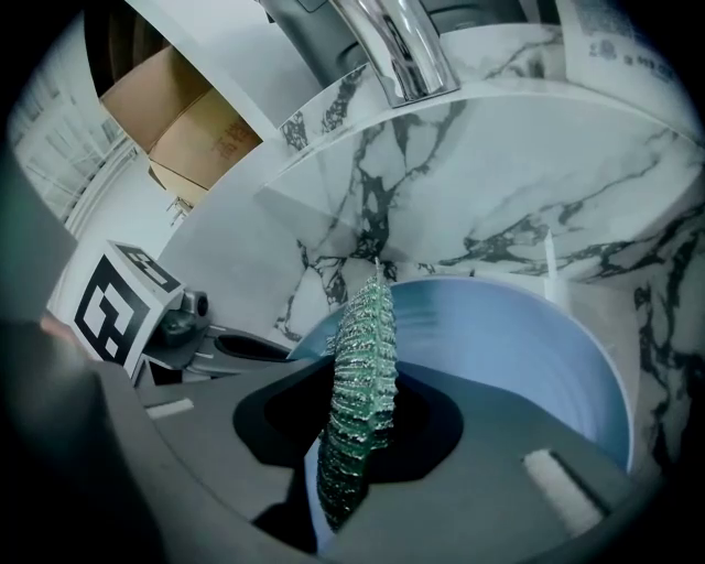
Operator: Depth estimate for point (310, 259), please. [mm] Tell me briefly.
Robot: Close to 261 millimeters.
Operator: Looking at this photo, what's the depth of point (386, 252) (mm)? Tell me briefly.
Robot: 175 millimeters, roughly.
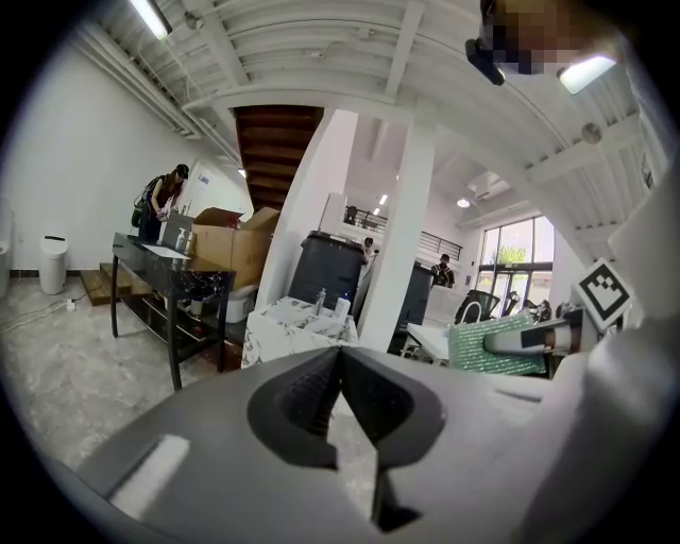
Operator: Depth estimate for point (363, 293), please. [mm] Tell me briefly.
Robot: Close to 1586 millimeters.
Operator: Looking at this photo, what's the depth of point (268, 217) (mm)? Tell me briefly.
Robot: 1125 millimeters, roughly.
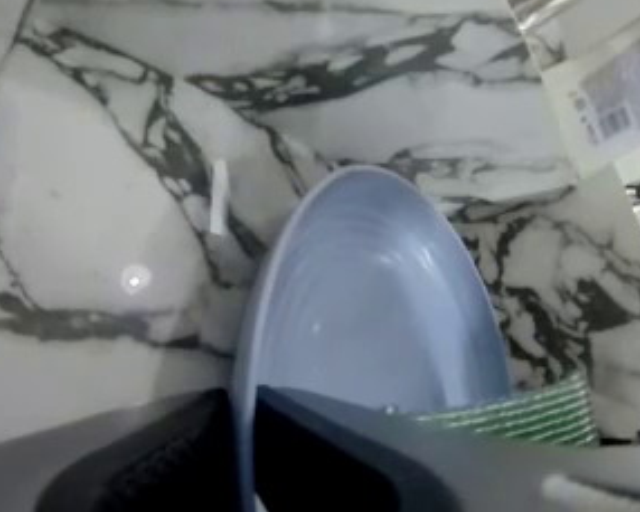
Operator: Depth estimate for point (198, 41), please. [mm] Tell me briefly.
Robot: Close to 123 millimeters.
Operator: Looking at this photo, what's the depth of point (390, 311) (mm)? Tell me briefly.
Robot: 200 millimeters, roughly.
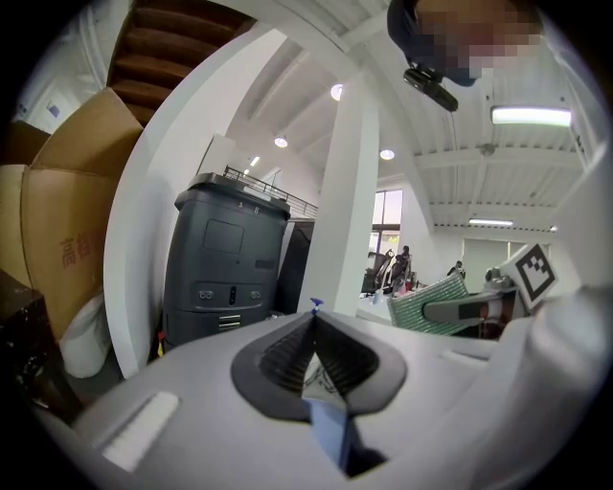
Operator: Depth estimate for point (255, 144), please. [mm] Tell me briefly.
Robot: Close to 4364 millimeters.
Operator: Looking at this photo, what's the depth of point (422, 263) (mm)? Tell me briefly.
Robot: 4344 millimeters, roughly.
